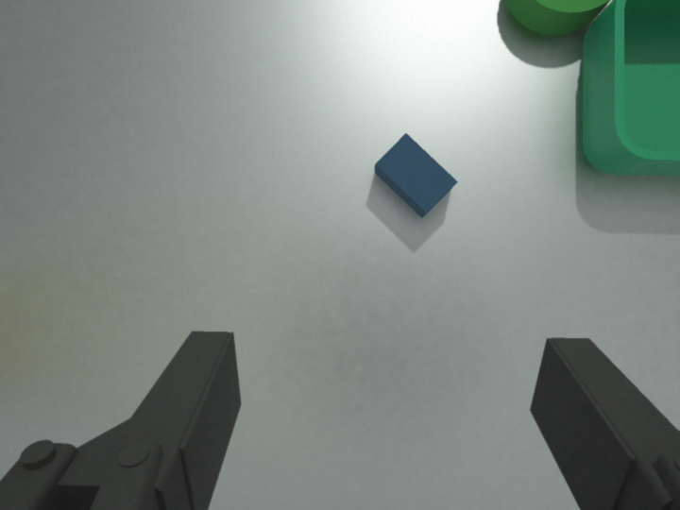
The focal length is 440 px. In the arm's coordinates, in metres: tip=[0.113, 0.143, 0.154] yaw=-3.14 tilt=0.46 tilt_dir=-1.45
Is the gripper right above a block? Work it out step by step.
Block: at (414, 175)
Where the gripper would land: (378, 313)
Gap right in the picture ≈ 0.018 m
Gap up in the picture ≈ 0.080 m
Picture right, in the arm's axes = (cos(yaw), sin(yaw)) = (cos(-3.14), sin(-3.14)) = (-1.000, -0.002)
Picture up, in the arm's axes = (-sin(yaw), cos(yaw)) = (0.002, -1.000)
Move = gap right * picture right + gap up * picture up = 0.018 * (-1.000, -0.002) + 0.080 * (0.002, -1.000) = (-0.018, -0.080) m
Target = tip + move = (0.113, 0.143) + (-0.018, -0.080) = (0.095, 0.063) m
Length of the move = sqrt((-0.018)^2 + (-0.080)^2) = 0.082 m
Lined up (within 0.02 m)? 0.082 >= 0.02, so no
